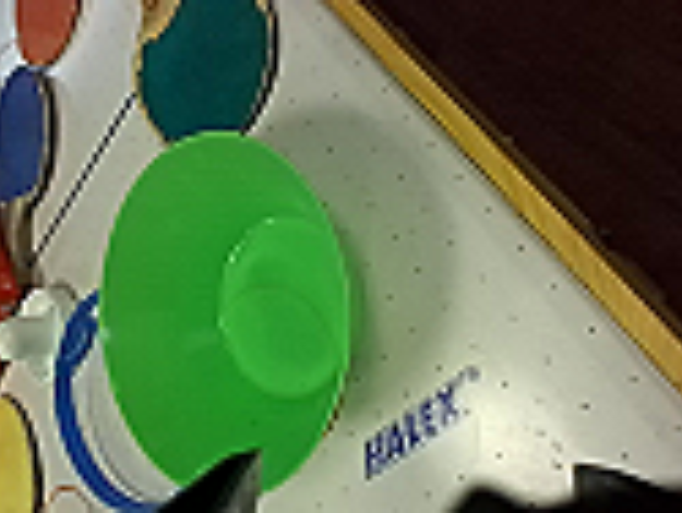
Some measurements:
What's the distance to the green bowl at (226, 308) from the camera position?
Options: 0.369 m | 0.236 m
0.369 m
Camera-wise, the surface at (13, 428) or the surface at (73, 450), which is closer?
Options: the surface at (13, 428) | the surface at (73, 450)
the surface at (73, 450)
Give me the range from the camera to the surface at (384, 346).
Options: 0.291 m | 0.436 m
0.291 m
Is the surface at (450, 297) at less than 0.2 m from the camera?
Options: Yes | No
No
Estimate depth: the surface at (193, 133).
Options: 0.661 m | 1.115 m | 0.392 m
0.392 m
